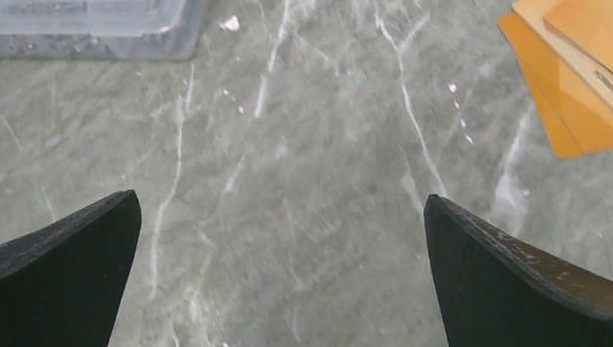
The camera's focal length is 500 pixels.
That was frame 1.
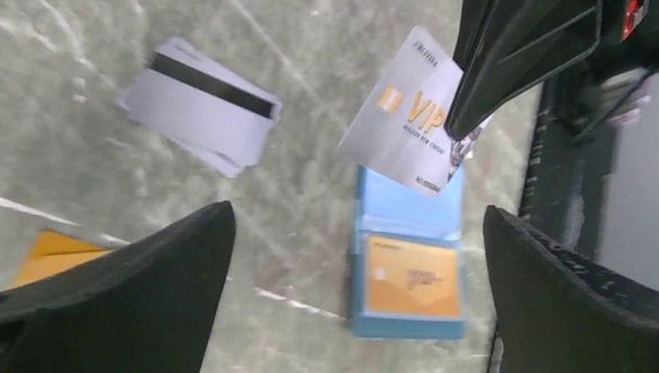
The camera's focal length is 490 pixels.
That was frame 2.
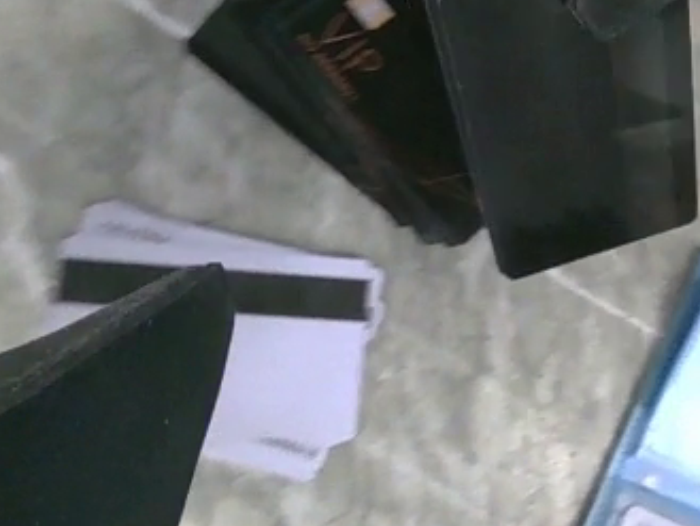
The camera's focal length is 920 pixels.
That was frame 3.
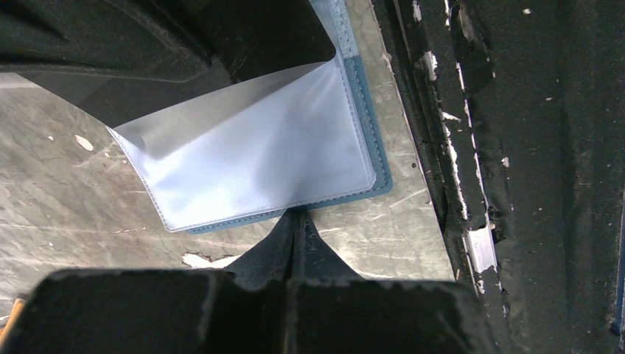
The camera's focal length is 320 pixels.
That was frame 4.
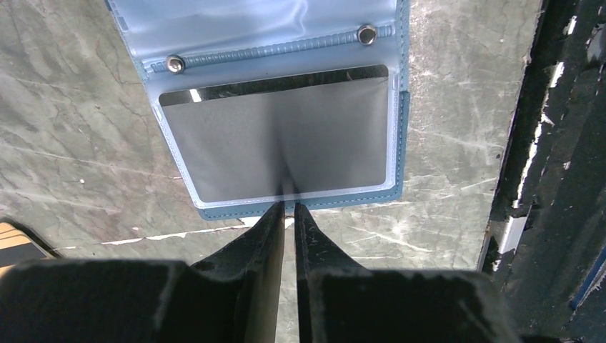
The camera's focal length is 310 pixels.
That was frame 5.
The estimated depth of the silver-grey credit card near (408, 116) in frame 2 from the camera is 7.4 inches.
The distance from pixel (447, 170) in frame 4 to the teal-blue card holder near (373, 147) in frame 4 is 1.3 inches.
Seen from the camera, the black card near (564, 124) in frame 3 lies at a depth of 8.2 inches.
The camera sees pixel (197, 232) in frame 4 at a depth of 6.4 inches.
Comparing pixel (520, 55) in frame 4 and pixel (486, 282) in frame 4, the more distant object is pixel (486, 282) in frame 4.
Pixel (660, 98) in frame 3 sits 8.1 inches from the camera.
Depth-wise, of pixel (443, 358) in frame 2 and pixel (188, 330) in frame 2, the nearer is pixel (188, 330) in frame 2.
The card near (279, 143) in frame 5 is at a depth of 5.0 inches.
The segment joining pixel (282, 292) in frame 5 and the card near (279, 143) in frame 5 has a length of 4.7 inches.
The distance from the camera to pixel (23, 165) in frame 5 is 5.7 inches.
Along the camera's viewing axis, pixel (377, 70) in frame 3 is 11.0 inches out.
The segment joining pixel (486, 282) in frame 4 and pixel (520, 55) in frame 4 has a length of 4.4 inches.
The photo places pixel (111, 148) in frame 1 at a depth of 11.0 inches.
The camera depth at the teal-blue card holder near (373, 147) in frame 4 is 4.9 inches.
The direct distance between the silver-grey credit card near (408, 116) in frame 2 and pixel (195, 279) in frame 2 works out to 4.1 inches.
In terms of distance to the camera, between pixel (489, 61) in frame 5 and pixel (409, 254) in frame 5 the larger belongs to pixel (409, 254) in frame 5.
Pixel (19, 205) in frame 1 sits 10.9 inches from the camera.
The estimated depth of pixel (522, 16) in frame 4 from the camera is 3.9 inches.
